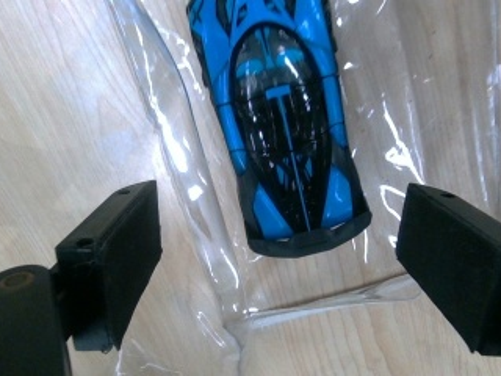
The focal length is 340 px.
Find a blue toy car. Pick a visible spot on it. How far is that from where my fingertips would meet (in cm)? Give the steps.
Where the fingertips would meet: pixel (272, 207), depth ≈ 11.2 cm
Blue toy car: pixel (263, 39), depth ≈ 16.0 cm
Ahead = object depth - fingertip depth = 16.0 - 11.2 = 4.8 cm
Right of the fingertips ≈ 0.0 cm
Down from the fingertips ≈ -7.6 cm
Total distance = √(ahead² + right² + down²) = √(4.8² + 0.0² + (-7.6)²) = 9.0 cm
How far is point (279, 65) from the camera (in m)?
0.16
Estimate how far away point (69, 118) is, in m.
0.19
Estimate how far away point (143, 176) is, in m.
0.20
